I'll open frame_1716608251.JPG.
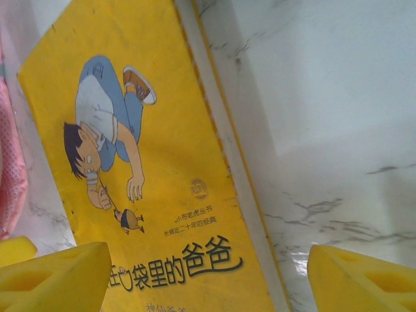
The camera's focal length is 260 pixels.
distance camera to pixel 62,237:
21.7 cm.
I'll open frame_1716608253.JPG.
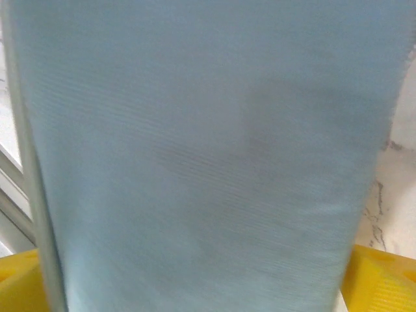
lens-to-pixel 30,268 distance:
7.1 cm.
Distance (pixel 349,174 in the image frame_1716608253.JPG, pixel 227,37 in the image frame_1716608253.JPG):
6.1 cm.
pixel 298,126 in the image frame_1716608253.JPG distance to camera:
8.2 cm.
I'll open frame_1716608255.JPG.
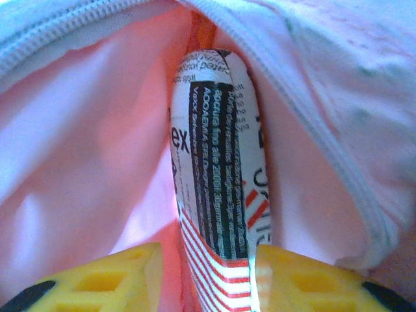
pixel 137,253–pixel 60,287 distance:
2.3 cm.
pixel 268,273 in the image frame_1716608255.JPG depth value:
7.5 cm.
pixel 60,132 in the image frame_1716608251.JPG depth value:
16.3 cm.
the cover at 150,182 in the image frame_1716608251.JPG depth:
12.8 cm.
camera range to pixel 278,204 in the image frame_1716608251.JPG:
11.2 cm.
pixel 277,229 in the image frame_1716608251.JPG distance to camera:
11.5 cm.
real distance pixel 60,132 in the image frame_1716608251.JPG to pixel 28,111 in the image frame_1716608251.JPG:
6.9 cm.
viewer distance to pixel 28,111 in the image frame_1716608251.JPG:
20.5 cm.
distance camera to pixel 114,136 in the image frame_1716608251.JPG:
13.5 cm.
